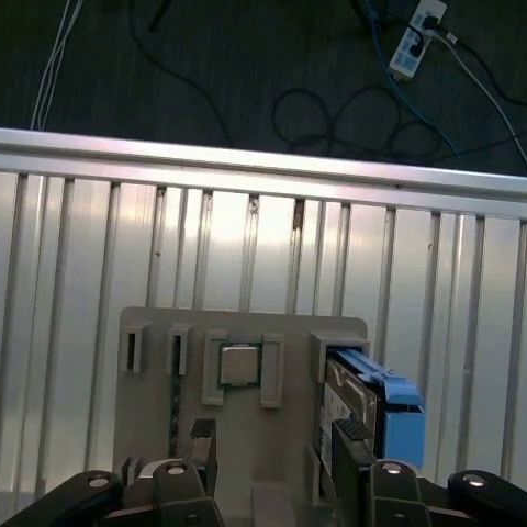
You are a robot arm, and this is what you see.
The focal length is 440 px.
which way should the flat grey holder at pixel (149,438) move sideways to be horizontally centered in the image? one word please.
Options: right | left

right

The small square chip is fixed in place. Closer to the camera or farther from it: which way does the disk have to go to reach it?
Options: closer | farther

farther

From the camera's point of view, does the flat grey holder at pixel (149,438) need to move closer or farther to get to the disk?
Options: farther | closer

closer

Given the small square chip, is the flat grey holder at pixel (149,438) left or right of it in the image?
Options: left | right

left

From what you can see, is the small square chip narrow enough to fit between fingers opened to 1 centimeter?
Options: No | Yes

No

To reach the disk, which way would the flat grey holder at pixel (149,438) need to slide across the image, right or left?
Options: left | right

right

